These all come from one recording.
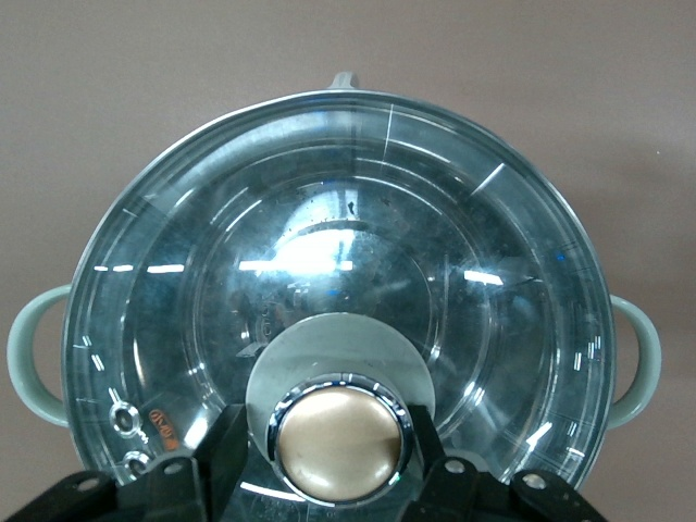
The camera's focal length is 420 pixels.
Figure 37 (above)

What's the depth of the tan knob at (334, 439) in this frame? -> 13.1 cm
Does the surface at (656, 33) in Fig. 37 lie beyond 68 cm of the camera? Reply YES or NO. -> NO
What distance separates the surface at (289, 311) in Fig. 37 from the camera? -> 20.4 cm
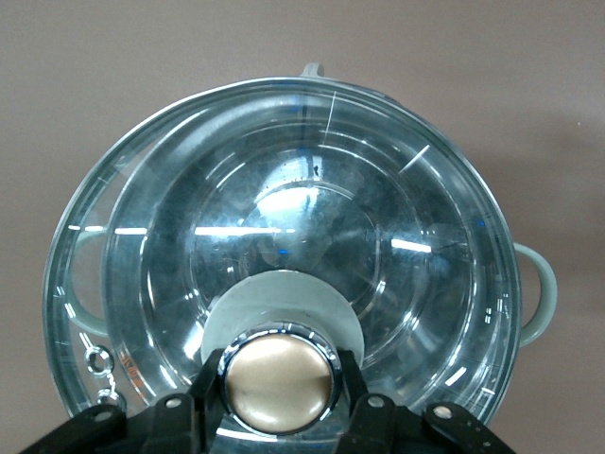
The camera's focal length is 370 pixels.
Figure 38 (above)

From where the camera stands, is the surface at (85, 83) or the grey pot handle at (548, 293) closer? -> the grey pot handle at (548, 293)
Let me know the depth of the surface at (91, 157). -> 33.3 cm
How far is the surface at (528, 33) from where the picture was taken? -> 31.6 cm
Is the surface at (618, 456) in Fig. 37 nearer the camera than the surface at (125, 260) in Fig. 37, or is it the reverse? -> the surface at (125, 260) in Fig. 37
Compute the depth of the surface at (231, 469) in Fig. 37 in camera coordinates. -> 13.7 cm
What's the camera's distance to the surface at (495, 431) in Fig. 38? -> 37.0 cm
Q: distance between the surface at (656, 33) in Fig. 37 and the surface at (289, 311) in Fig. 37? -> 32.9 cm
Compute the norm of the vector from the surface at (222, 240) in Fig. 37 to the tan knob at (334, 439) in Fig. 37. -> 10.9 cm
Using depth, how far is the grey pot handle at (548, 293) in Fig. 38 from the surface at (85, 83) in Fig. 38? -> 39.8 cm
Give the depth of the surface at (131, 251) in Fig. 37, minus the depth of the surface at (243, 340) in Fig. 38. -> 5.1 cm
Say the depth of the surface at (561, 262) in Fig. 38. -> 34.5 cm
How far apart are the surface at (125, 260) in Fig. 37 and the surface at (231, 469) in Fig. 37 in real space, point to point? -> 10.1 cm
